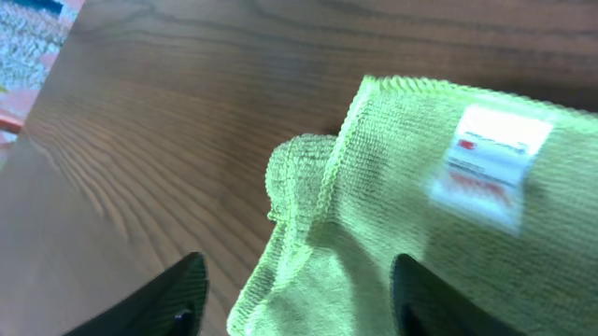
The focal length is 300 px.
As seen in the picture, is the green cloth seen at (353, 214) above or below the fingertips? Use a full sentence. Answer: The green cloth seen at (353, 214) appears above the fingertips in the picture.
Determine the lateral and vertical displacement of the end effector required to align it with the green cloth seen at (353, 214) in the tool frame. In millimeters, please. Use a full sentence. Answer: Lining the jaws up with the green cloth requires a translation of 22 mm to the right and 5 mm up.
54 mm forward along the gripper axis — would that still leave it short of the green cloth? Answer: Nope
